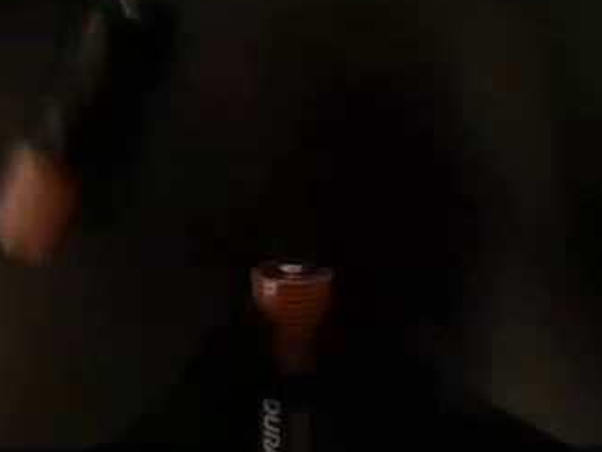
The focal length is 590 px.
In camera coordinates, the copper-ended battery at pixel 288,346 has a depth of 10.0 cm.
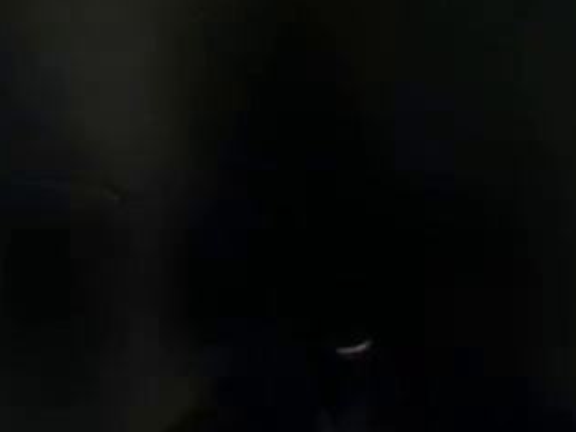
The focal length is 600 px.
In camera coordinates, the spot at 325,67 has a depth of 9.9 cm.
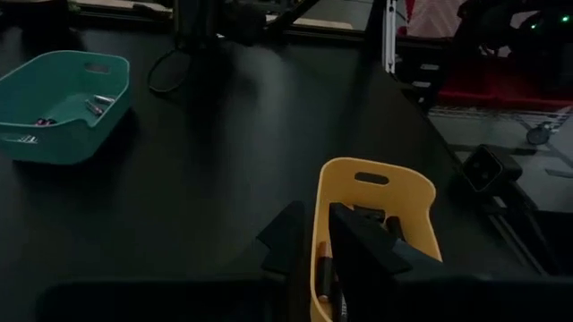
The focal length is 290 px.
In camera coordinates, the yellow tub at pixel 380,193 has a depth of 29.3 cm.
